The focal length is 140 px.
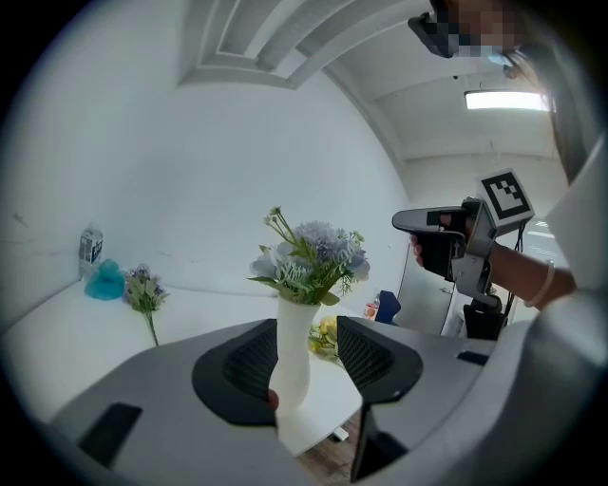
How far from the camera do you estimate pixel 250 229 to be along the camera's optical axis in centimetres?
62.8

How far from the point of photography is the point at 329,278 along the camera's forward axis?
0.513 feet

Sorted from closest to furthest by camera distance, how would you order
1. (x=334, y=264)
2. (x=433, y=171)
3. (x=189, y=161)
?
(x=334, y=264), (x=189, y=161), (x=433, y=171)

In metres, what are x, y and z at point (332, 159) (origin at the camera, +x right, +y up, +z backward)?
(0.173, 0.601, -0.913)

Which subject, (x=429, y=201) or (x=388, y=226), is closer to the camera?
(x=388, y=226)

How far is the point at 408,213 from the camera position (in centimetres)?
18.2

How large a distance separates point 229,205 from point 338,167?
0.799 m

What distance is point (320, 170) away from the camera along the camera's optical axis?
85.7cm

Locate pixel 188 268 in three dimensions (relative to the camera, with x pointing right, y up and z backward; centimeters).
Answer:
(-47.3, -9.1, -47.4)

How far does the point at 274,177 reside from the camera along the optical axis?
669 millimetres

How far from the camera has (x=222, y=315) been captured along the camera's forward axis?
1.321 feet

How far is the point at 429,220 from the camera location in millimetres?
154

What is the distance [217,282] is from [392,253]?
2.065 metres

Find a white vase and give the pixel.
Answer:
[292,365]

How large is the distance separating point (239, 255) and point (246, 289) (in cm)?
17.0

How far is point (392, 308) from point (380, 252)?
790 millimetres

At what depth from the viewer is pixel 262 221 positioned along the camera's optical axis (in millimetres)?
661

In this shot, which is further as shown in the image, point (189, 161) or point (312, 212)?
point (312, 212)
